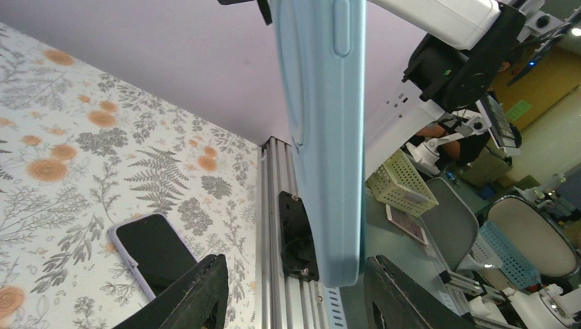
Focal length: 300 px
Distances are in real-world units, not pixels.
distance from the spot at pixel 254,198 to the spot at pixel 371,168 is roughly 244mm
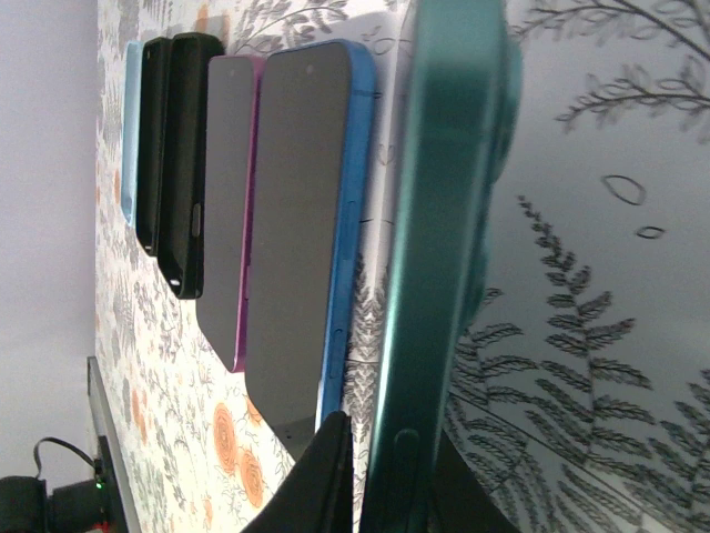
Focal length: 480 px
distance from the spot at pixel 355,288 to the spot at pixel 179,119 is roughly 221mm
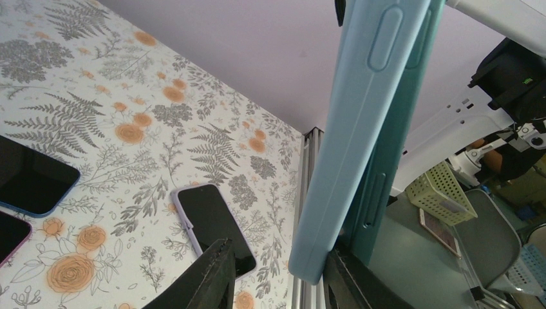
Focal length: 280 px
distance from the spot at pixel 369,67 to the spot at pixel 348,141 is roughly 18mm
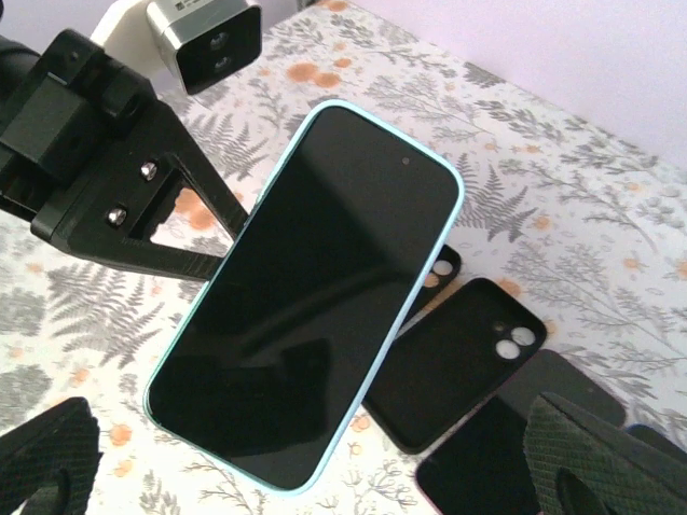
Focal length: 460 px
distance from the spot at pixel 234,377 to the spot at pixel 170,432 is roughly 30mm
